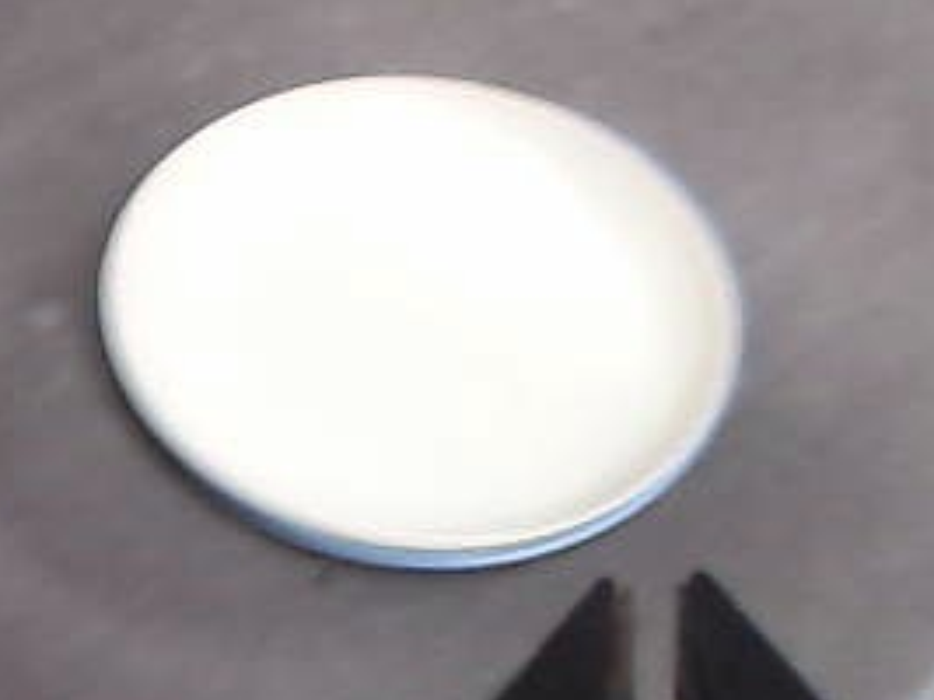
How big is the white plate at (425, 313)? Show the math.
True size ≈ 21.0 cm
Opposite edges: (103, 322), (739, 322)
Apparent size = 739 - 103 = 636 px
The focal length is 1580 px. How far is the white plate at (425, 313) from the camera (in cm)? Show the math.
Depth = focal length * true size / apparent size = 1580 * 21.0 / 636 = 52.2 cm
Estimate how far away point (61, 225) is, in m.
0.556
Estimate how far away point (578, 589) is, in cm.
49.3
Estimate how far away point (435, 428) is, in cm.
51.5
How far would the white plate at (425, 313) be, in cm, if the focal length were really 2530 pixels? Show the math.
Depth = focal length * true size / apparent size = 2530 * 21.0 / 636 = 83.5 cm
